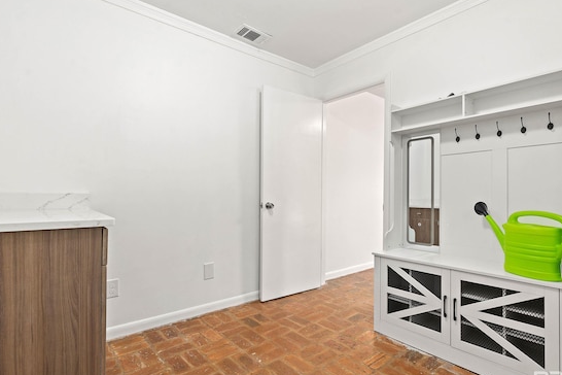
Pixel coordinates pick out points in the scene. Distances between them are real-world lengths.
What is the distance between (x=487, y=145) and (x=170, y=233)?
239 cm

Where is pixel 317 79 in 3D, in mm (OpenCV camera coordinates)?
(404, -1204, 3472)

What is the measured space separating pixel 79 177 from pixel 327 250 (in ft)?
8.80

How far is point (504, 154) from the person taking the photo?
2.03 metres

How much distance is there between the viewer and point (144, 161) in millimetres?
2289

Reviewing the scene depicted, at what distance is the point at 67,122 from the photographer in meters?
1.98

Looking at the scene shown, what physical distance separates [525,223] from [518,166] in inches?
14.1

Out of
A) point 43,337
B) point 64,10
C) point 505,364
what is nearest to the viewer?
point 43,337

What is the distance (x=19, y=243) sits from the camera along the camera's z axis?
1.14m

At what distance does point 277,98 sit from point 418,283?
2014 mm

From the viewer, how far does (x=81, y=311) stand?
126 cm

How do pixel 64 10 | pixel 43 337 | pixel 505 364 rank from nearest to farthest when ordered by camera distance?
pixel 43 337 → pixel 505 364 → pixel 64 10

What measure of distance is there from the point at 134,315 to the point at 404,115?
266cm

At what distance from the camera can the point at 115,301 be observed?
7.02 feet

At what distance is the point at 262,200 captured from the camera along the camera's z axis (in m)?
2.87

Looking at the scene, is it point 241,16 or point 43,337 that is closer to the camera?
point 43,337

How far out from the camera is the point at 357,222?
13.6 ft

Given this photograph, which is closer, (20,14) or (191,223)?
(20,14)

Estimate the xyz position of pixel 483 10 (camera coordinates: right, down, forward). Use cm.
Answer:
(140, -122, 219)

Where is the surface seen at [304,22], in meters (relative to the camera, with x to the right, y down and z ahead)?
(0.18, -1.34, 2.53)

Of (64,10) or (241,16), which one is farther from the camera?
(241,16)

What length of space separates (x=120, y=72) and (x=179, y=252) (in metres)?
1.43

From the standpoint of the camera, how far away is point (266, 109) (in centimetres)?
289
